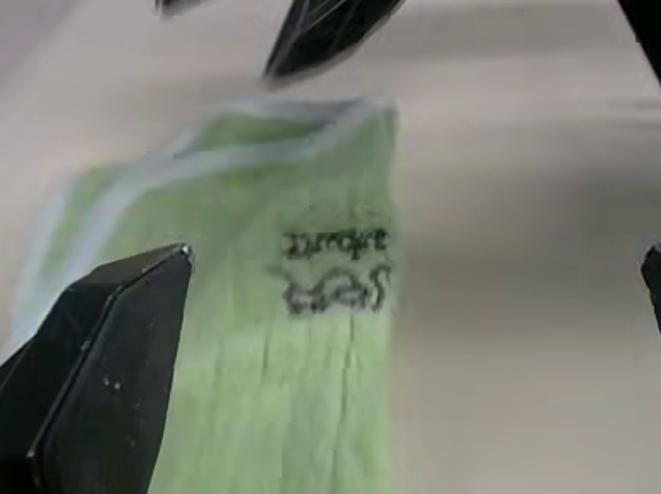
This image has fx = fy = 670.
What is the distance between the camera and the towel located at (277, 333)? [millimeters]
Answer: 240 mm.
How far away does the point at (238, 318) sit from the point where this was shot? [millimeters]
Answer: 245 mm.
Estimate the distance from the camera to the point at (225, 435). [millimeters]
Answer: 211 mm.
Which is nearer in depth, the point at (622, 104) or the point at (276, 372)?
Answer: The point at (276, 372).
